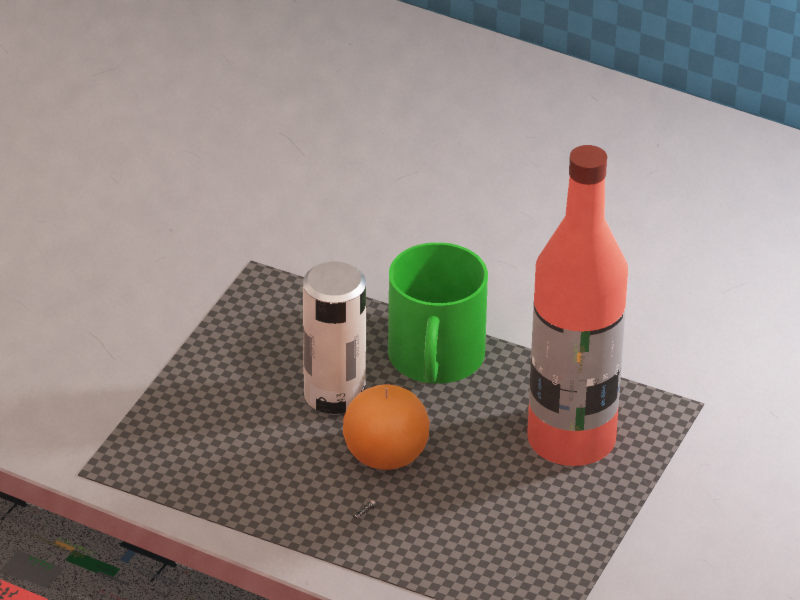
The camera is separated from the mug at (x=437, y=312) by 2.82 m.
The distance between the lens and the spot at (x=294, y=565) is 2.70 m.
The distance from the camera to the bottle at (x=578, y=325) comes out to 2.69 m.
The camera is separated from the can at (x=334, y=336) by 2.78 m.
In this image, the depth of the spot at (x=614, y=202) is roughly 3.07 m.
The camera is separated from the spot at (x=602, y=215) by 2.66 m.
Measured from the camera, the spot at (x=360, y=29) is 3.28 m away.
